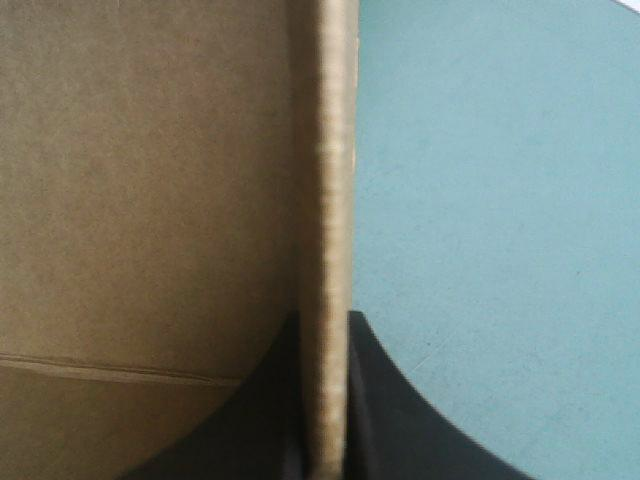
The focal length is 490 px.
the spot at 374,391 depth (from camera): 8.3 cm
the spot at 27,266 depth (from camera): 16.6 cm
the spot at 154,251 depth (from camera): 16.3 cm
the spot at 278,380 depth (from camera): 8.6 cm
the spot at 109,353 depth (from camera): 17.2 cm
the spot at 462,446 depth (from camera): 6.8 cm
